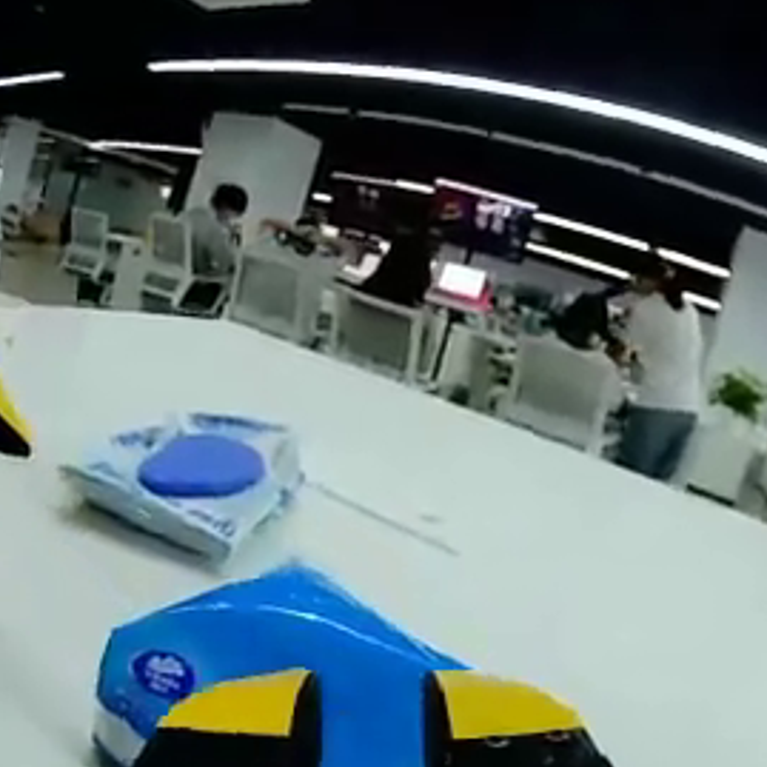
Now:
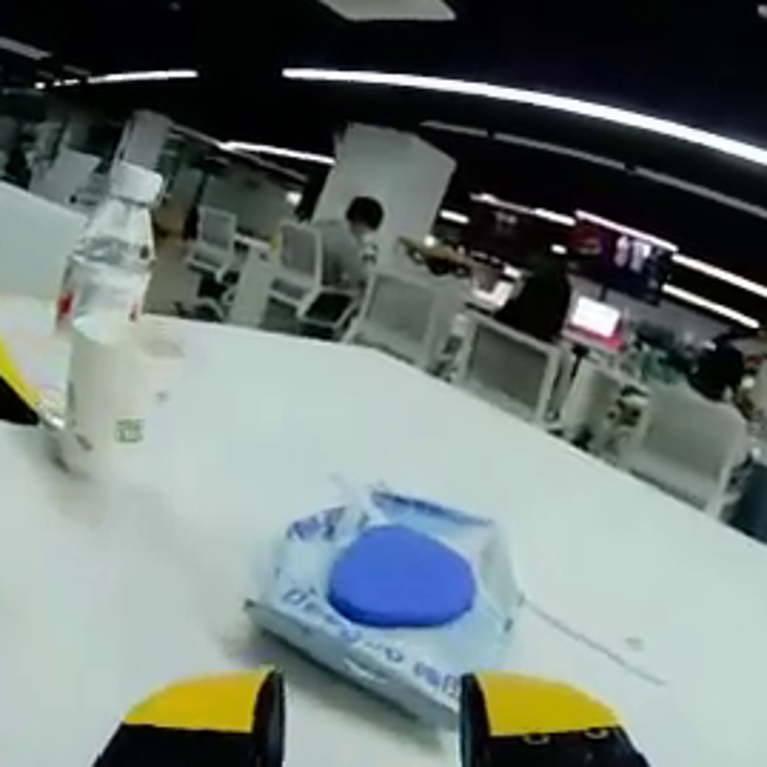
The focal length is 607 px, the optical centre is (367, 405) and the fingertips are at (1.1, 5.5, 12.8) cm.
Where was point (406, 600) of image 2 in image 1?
[200, 475]
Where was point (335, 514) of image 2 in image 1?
[155, 431]
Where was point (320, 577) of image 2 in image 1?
[133, 467]
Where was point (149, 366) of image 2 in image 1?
out of view
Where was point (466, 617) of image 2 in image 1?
[250, 489]
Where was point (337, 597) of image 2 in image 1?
[144, 476]
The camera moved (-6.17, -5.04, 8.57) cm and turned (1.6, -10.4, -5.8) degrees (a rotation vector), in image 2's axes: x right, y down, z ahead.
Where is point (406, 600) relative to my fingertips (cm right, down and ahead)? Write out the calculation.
In image 1: (200, 475)
Lens distortion: small
Corrected for the turn = (200, 475) rotated by (-1.6, 10.4, 5.8) degrees = (307, 478)
Disparity in y = 478 - 600 = -122 px
Pixels from centre = 478 - 405 = 73 px
Depth = (focal length * move down - pixels from centre * move ahead) / disparity = (607 * (-5.04) - 73 * 8.57) / (-122) = (-3059.28 - 625.61) / (-122) = -3684.89 / (-122) = 30.2 cm
Right of the camera ~ 2.0 cm
Down from the camera ~ 10.1 cm
From the fingertips = (right, down, depth) - fingertips = (2.0, 10.1, 30.2) - (1.1, 5.5, 12.8) = (0.9, 4.6, 17.4) cm
Would the fingertips close on that exact spot? no
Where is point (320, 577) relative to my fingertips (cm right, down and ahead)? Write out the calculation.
In image 1: (133, 467)
Lens distortion: small
Corrected for the turn = (133, 467) rotated by (-1.6, 10.4, 5.8) degrees = (246, 463)
Disparity in y = 463 - 577 = -114 px
Pixels from centre = 463 - 405 = 58 px
Depth = (focal length * move down - pixels from centre * move ahead) / disparity = (607 * (-5.04) - 58 * 8.57) / (-114) = (-3059.28 - 497.06) / (-114) = -3556.34 / (-114) = 31.2 cm
Right of the camera ~ -2.5 cm
Down from the camera ~ 9.1 cm
From the fingertips = (right, down, depth) - fingertips = (-2.5, 9.1, 31.2) - (1.1, 5.5, 12.8) = (-3.6, 3.6, 18.4) cm
Would the fingertips close on that exact spot? no
